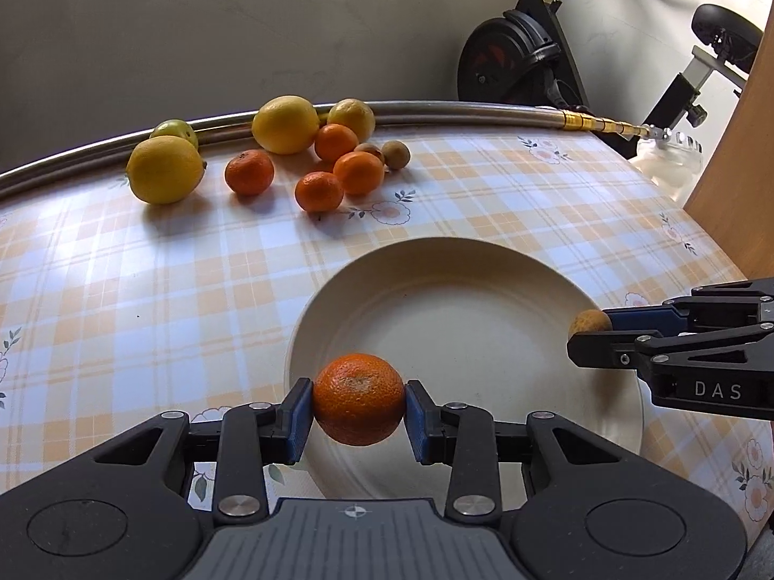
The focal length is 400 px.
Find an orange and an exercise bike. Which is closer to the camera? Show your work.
Orange: at (359, 394), depth ≈ 13.4 cm
Exercise bike: at (516, 59), depth ≈ 100.2 cm
Depths: 13.4 < 100.2
Closer to the camera: orange
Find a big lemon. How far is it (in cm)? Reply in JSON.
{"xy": [285, 124], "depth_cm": 32.4}
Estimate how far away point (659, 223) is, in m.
0.347
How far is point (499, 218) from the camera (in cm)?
31.6
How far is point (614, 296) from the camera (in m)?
0.266
